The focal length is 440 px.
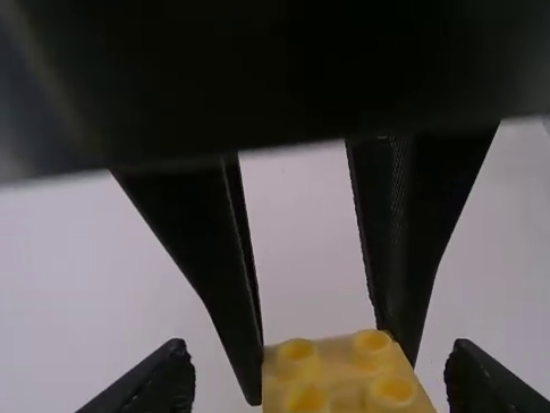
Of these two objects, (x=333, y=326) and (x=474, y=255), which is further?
(x=474, y=255)

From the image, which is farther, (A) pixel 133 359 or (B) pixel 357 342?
(A) pixel 133 359

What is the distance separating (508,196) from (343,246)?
0.551ft

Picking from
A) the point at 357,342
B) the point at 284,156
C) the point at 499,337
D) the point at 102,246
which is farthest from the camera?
the point at 284,156

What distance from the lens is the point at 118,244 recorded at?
38.8 centimetres

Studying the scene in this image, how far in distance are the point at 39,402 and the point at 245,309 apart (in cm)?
27.6

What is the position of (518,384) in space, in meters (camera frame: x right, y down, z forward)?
(0.039, 0.029, 0.068)

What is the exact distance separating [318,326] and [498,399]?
25.7cm

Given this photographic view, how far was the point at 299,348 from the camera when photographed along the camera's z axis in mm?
93

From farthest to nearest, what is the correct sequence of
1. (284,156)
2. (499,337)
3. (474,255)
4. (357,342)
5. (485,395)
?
(284,156)
(474,255)
(499,337)
(357,342)
(485,395)

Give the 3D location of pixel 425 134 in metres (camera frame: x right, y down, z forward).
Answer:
(0.026, -0.012, 0.073)

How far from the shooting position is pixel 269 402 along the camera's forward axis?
0.083m

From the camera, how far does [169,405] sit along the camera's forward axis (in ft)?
0.271

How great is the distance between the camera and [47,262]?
380 mm

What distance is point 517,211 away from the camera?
0.380 m

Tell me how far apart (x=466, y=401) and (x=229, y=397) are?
0.233 metres

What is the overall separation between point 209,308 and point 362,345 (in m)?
0.032

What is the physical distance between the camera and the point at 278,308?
331 millimetres

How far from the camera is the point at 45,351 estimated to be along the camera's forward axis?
1.059ft

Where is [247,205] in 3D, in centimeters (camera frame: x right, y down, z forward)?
(-2.4, -0.1, 40.8)

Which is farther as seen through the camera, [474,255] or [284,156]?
[284,156]

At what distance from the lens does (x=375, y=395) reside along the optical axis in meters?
0.077

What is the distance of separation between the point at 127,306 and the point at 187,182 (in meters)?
0.296
